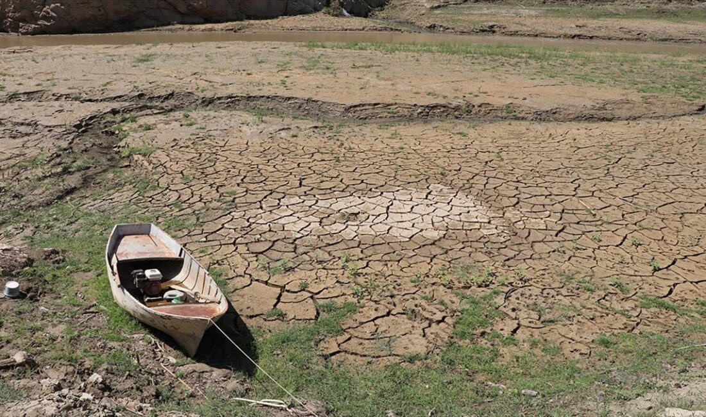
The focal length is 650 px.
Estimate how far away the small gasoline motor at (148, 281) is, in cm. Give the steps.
Edges: (131, 275), (162, 275)
True size ≈ 26.1 cm
Size in pixels = 162 - 131 = 31 px
Depth = focal length × true size / size in pixels = 650 × 26.1 / 31 = 547.3 cm
